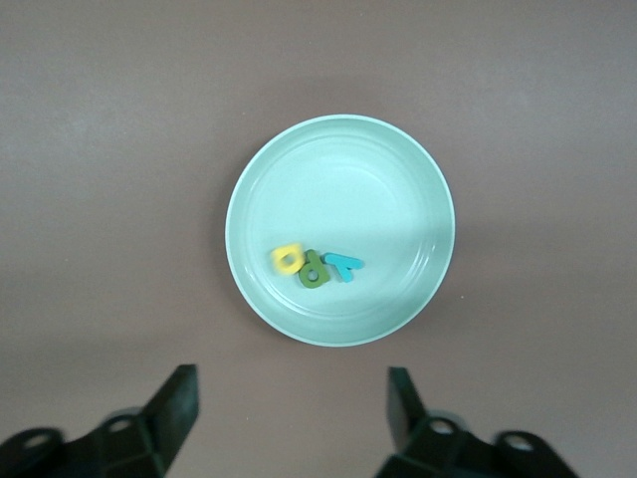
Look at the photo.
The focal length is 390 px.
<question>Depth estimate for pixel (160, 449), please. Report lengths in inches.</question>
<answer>4.6</answer>
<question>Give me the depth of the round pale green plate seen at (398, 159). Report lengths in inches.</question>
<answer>13.1</answer>
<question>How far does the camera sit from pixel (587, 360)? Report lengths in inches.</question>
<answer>16.2</answer>
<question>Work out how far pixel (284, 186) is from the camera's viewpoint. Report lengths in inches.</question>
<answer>12.9</answer>
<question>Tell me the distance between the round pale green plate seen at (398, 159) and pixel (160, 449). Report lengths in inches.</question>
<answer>11.0</answer>
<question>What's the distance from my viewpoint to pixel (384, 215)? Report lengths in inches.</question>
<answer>13.7</answer>
